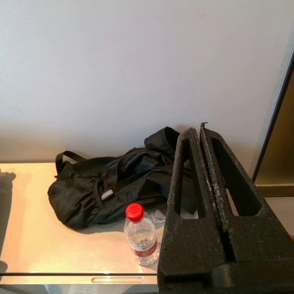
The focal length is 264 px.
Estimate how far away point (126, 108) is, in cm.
67.5
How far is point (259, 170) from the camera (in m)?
0.863
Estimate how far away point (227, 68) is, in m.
0.585
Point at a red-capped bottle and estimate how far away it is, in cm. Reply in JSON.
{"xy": [141, 234], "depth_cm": 49.6}
